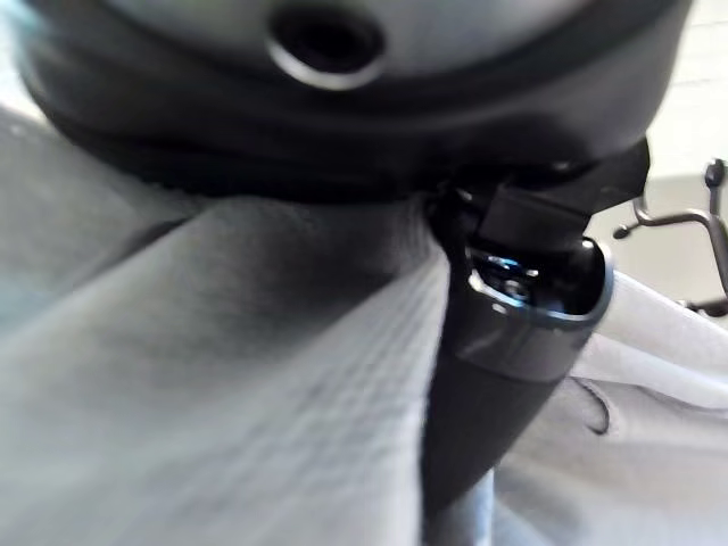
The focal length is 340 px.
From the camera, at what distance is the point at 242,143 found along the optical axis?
0.06m

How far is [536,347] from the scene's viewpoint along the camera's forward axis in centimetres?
6.2

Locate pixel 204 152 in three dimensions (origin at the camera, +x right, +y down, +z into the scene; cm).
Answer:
(-3.3, -2.5, 6.5)

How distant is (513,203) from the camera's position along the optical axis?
65 millimetres

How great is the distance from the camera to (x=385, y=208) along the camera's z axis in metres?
0.07

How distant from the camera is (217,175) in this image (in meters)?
0.07

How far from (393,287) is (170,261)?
0.05 m

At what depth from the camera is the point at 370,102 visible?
0.05 metres

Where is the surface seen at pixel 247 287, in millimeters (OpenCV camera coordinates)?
(-27, 0, 71)

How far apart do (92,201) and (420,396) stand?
0.253ft

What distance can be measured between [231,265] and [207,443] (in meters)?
0.04

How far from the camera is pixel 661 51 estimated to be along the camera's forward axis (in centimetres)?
4.9

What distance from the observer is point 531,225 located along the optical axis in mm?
68

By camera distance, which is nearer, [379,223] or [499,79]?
[499,79]

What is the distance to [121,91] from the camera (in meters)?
0.05

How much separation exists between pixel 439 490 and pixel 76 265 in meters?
0.10

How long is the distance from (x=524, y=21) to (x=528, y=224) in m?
0.03

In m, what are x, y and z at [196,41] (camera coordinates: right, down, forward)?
(-0.023, -0.031, 0.043)

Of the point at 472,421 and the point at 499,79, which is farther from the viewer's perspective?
the point at 472,421
